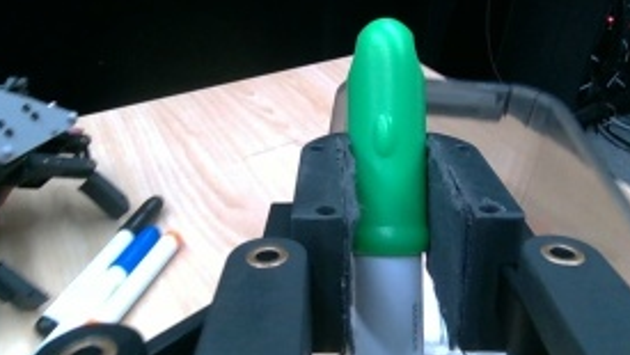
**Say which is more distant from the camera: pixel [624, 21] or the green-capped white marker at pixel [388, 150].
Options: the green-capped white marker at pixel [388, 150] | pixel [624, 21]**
pixel [624, 21]

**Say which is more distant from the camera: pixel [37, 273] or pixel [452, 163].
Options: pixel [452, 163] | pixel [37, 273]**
pixel [37, 273]

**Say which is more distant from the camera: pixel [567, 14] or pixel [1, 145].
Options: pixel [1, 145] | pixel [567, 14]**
pixel [567, 14]

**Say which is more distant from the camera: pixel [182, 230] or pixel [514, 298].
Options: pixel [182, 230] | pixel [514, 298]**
pixel [182, 230]

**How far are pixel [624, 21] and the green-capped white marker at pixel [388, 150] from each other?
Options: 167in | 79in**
79in

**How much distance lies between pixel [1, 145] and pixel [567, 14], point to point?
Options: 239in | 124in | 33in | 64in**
64in

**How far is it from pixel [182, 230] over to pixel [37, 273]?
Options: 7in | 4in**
4in

